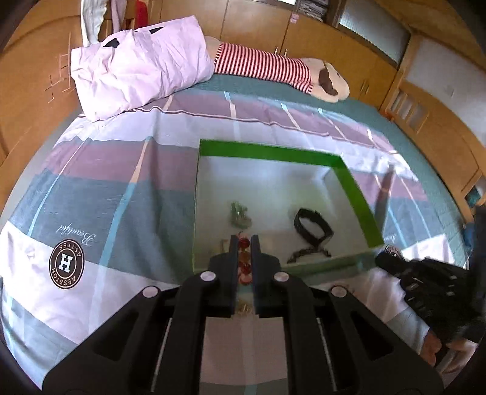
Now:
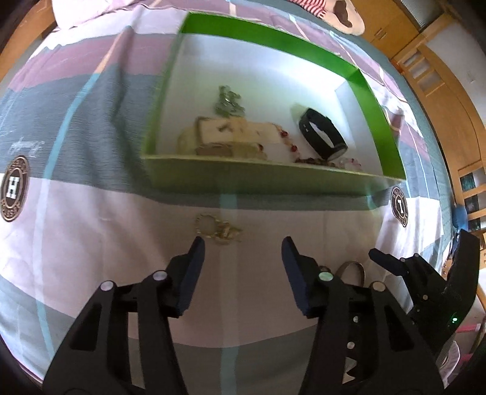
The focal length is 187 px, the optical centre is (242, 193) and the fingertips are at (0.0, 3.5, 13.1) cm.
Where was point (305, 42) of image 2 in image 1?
[294, 147]
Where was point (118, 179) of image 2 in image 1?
[166, 275]
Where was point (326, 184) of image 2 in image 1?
[317, 267]
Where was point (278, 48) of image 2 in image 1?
[273, 159]
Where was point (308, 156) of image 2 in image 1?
[301, 248]
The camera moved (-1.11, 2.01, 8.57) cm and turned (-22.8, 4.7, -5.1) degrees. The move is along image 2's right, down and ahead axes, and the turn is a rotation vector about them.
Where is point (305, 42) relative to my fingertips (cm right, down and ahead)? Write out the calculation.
Match in image 1: (294, 147)
Lens distortion: too large to triangulate
Depth ≈ 18.7 cm
Right of the camera ≈ 8.7 cm
Down from the camera ≈ -21.1 cm
From the fingertips = (right, down, depth) − fingertips = (8.7, -21.1, 18.7) − (0.0, 3.5, 13.1) = (8.7, -24.6, 5.6) cm
Between the fingers? no
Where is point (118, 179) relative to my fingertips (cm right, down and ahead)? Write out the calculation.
Match in image 1: (166, 275)
Lens distortion: too large to triangulate
Depth ≈ 14.0 cm
Right of the camera ≈ -11.2 cm
Down from the camera ≈ -1.3 cm
From the fingertips = (right, down, depth) − fingertips = (-11.2, -1.3, 14.0) − (0.0, 3.5, 13.1) = (-11.2, -4.8, 0.9) cm
Between the fingers? no
